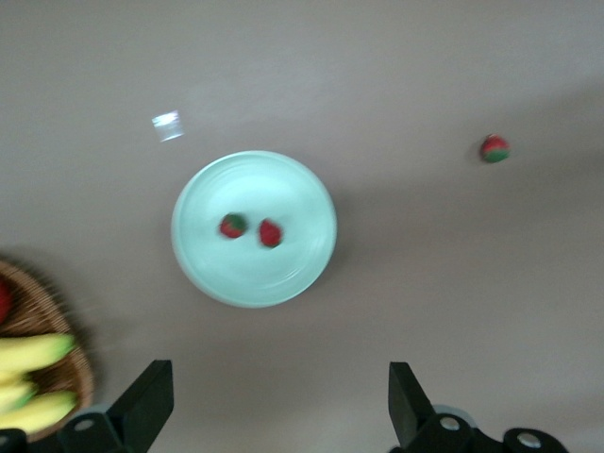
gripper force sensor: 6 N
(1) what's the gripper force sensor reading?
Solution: the gripper force sensor reads 6 N.
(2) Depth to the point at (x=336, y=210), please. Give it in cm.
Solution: 48.2 centimetres or so.
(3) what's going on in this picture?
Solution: a robot gripper is over a grey surface with a light turquoise plate holding two strawberries, another strawberry off to the right, and a wicker basket with bananas at the left edge.
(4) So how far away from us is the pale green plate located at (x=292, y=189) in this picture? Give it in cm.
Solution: Estimated at 46.4 centimetres.
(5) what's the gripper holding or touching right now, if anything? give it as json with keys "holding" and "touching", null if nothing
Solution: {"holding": null, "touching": null}
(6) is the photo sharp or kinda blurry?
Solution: it's a bit blurry, with soft edges on the fruit and the basket.
